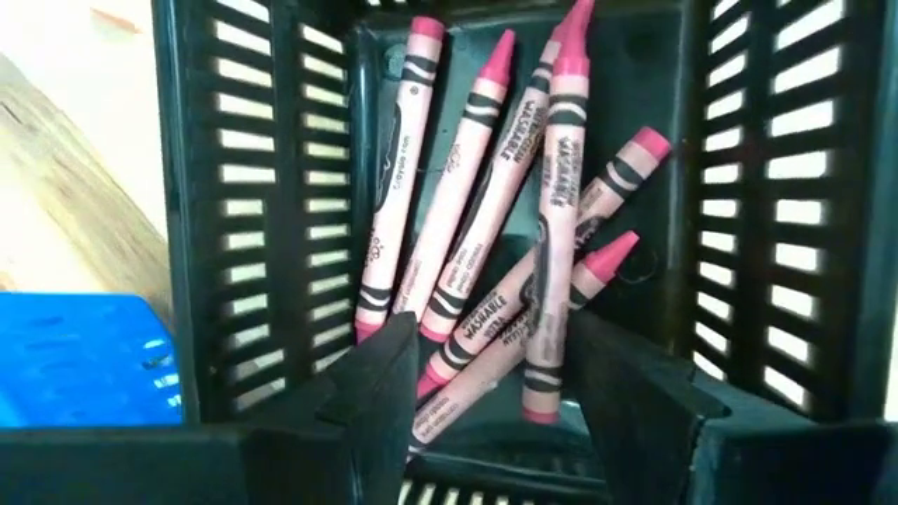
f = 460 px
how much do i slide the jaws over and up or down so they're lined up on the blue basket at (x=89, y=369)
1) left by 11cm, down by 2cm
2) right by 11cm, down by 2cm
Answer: 1
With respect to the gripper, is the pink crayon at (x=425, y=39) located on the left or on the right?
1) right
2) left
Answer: 2
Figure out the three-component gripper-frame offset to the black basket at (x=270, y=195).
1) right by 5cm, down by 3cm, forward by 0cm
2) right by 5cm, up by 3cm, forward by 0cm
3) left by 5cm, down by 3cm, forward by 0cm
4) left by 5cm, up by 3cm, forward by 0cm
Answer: 4
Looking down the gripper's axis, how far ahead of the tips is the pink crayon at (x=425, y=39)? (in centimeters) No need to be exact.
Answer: 3cm
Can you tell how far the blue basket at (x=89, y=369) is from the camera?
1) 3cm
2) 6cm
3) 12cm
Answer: 3
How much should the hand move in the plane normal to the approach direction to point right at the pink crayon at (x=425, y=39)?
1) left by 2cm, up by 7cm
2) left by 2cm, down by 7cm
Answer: 1
